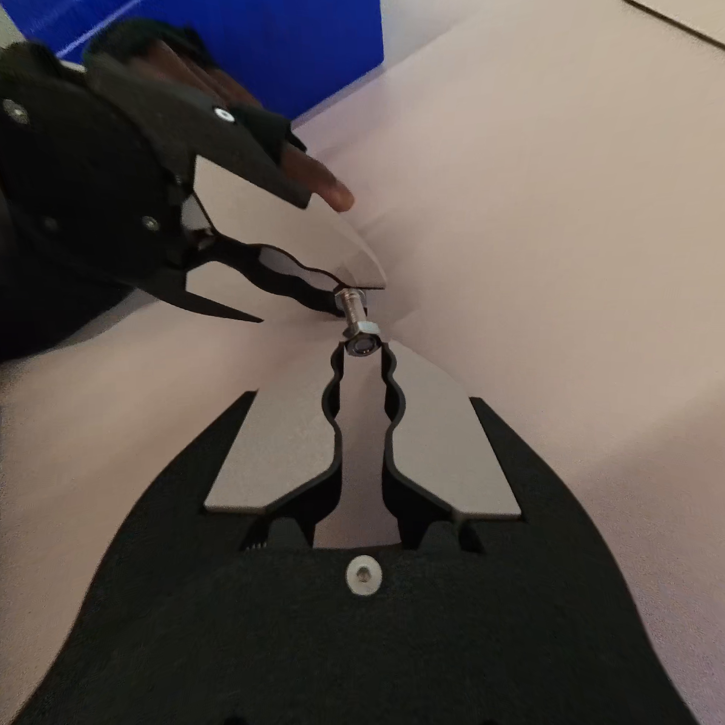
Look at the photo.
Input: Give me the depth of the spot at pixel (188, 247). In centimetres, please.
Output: 14.2
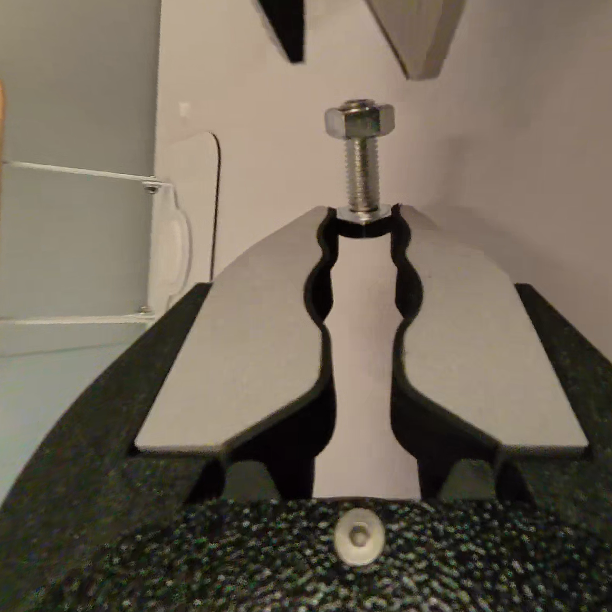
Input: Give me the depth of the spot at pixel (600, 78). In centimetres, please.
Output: 11.7
